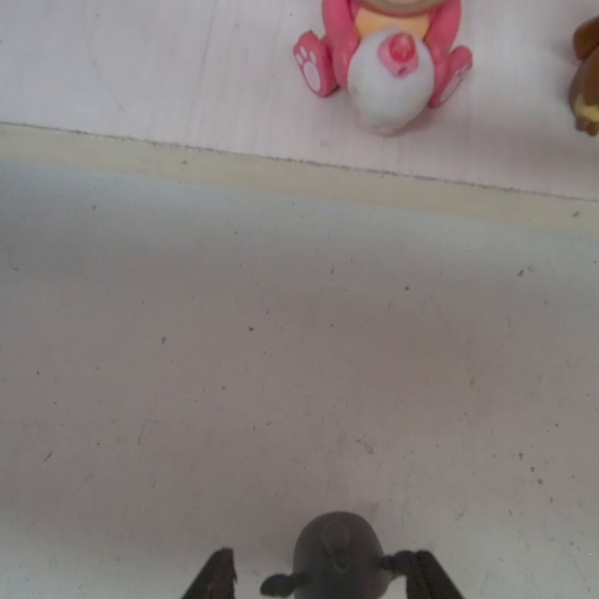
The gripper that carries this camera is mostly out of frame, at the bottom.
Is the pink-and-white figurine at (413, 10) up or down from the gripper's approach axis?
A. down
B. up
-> B. up
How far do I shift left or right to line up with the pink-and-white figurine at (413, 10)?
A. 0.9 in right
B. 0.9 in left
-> A. 0.9 in right
